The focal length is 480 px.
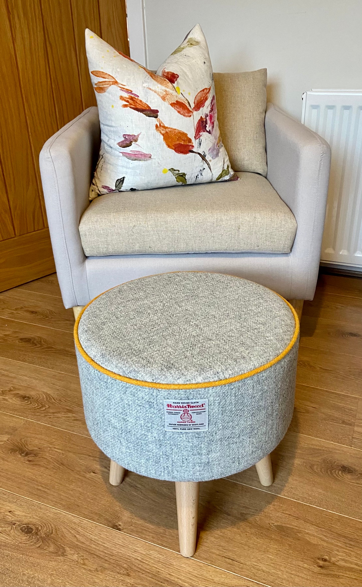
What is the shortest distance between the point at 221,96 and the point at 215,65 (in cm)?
42

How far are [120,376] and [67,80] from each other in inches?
65.4

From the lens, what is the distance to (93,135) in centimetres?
163

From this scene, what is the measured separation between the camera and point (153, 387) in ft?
2.47

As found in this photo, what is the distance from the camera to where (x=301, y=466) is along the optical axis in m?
1.09

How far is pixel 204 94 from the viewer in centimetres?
152

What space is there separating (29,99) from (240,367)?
5.23 feet

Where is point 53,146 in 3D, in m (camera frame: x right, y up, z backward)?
(-0.34, 0.40, -1.28)

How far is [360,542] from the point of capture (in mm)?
917

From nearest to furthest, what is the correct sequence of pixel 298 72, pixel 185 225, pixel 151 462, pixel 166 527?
pixel 151 462, pixel 166 527, pixel 185 225, pixel 298 72

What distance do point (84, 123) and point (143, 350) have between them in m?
1.04

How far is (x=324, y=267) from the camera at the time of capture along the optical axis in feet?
6.74

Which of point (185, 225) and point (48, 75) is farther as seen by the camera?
point (48, 75)

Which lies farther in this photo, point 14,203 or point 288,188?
point 14,203

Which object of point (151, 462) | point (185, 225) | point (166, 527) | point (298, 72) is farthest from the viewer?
point (298, 72)

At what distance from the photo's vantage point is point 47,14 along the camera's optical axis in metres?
1.87

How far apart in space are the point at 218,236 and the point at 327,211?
0.74m

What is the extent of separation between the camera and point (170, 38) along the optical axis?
2.10 metres

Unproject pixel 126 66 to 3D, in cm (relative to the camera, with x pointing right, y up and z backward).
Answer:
(-16, 69, -144)

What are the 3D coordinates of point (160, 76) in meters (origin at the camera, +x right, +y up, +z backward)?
(-0.07, 0.68, -1.50)

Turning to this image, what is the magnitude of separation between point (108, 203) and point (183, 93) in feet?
1.38

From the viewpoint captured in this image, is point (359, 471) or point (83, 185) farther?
point (83, 185)

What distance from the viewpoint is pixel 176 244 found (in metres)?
1.34
